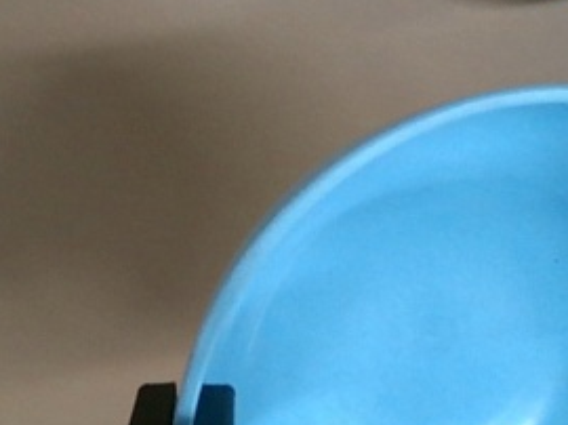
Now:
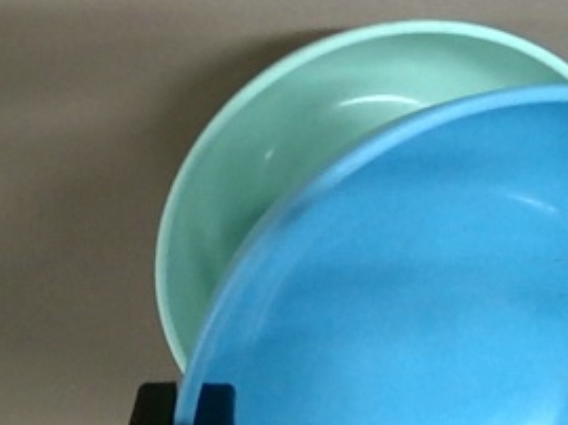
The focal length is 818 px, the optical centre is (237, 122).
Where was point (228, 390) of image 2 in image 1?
on the gripper
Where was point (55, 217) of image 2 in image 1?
out of view
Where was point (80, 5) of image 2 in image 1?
hidden
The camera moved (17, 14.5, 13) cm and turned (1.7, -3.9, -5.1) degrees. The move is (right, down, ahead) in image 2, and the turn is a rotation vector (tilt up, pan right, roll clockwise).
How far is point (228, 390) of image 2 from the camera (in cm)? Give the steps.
Same point in image 1: it moves with the camera, so can't triangulate
Estimated depth ≈ 15.7 cm
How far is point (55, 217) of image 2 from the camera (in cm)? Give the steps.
Same point in image 1: out of view, so can't triangulate
Estimated depth ≈ 26.3 cm
